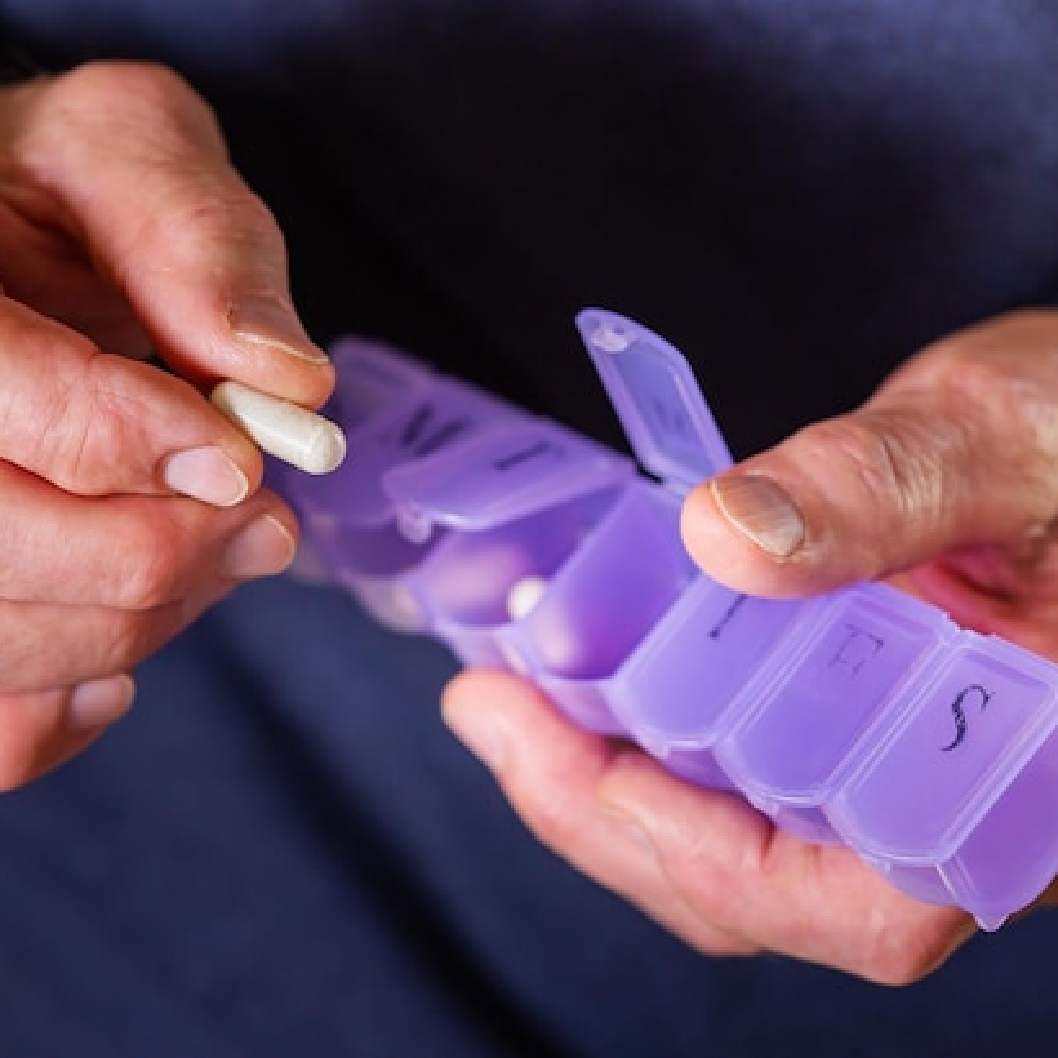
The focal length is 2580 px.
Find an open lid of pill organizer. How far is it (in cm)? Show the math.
Position in the image: (654, 398)
Edge pixels: (594, 308), (705, 478)
Span in the image = sqrt((705 - 594)^2 + (478 - 308)^2) = 203 px
Real span ≈ 2.9 cm
Depth = focal length * real span / span in the image = 2580 * 2.9 / 203 = 36.9 cm
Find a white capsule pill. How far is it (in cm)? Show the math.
Position in the image: (282, 427)
Edge pixels: (212, 390), (341, 458)
Span in the image = sqrt((341 - 212)^2 + (458 - 390)^2) = 146 px
Real span ≈ 2.0 cm
Depth = focal length * real span / span in the image = 2580 * 2.0 / 146 = 35.3 cm
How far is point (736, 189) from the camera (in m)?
0.44
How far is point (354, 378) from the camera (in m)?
0.43
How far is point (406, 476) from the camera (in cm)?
40.2
